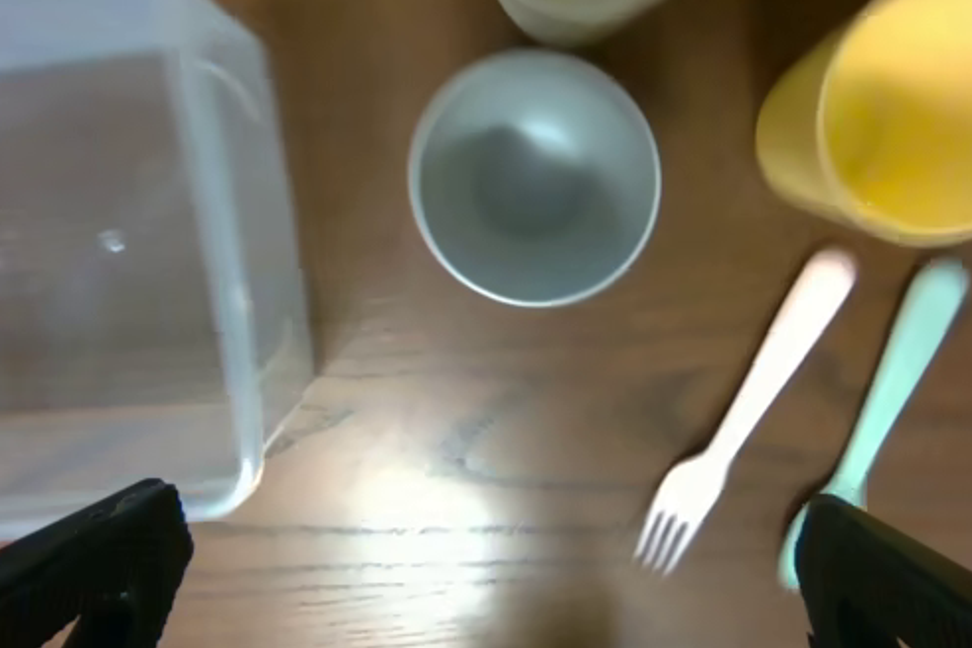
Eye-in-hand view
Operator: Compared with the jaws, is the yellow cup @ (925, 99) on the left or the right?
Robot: right
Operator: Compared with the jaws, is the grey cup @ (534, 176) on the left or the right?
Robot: right
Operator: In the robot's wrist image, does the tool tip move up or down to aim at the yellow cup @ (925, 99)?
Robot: up
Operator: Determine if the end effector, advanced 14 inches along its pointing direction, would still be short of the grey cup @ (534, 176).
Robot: no
